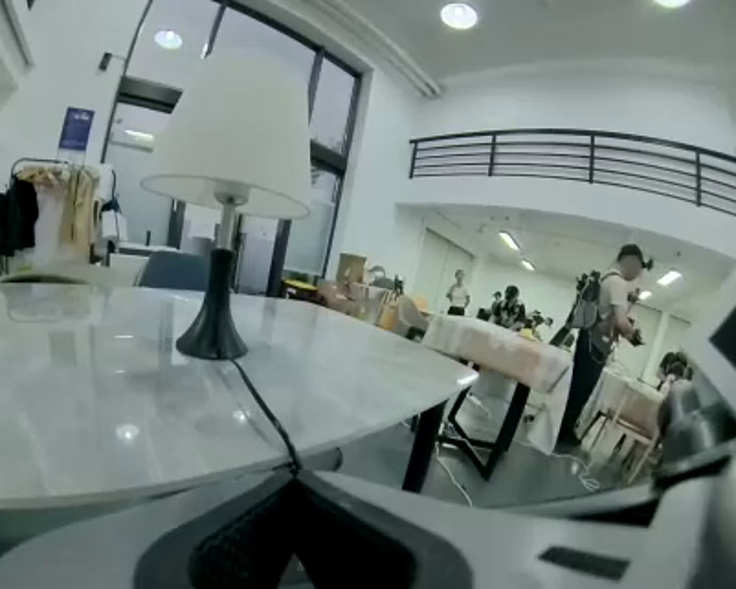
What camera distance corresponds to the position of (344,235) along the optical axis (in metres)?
4.467

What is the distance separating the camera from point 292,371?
0.335 metres

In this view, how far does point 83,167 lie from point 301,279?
3374mm

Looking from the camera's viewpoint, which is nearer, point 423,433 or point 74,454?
point 74,454

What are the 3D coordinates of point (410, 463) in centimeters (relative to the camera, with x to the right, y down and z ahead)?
(11.0, 36.3, 56.1)

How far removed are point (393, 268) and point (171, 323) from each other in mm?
5089

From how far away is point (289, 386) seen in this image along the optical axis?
294mm

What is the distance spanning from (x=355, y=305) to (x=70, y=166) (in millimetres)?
3890

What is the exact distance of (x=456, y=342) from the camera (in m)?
1.456

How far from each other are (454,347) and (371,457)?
27.98 inches

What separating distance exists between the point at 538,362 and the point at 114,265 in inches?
128.23

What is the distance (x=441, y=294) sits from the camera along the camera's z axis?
634.8 cm

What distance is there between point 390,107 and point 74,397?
5.728m

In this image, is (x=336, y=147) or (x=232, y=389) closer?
(x=232, y=389)

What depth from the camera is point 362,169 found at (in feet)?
14.682

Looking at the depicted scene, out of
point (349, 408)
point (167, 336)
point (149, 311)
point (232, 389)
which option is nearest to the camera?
point (232, 389)

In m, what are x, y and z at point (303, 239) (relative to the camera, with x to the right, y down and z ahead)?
(-0.989, -0.898, 4.377)

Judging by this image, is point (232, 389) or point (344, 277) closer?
point (232, 389)

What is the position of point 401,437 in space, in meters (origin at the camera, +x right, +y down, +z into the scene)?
(0.236, 0.857, 1.603)

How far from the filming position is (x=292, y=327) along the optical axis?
566 millimetres

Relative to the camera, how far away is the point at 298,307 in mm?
823

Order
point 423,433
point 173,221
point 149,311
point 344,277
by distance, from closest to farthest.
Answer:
point 149,311 < point 423,433 < point 173,221 < point 344,277

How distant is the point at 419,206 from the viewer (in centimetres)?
525.5
